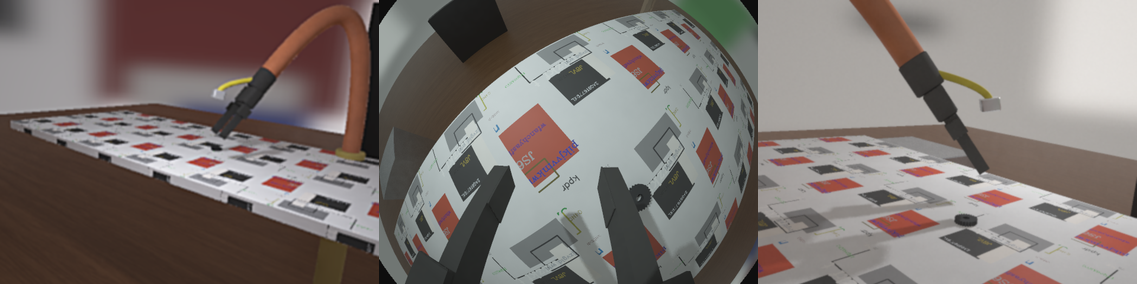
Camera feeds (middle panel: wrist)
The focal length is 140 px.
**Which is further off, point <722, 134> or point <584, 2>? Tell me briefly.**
Of point <722, 134> and point <584, 2>, the more distant from the viewpoint is point <584, 2>.

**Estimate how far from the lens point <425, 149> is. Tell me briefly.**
Measured from the camera, point <425, 149> is 65.2 cm away.

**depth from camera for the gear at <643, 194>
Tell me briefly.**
The depth of the gear at <643, 194> is 15.3 cm.

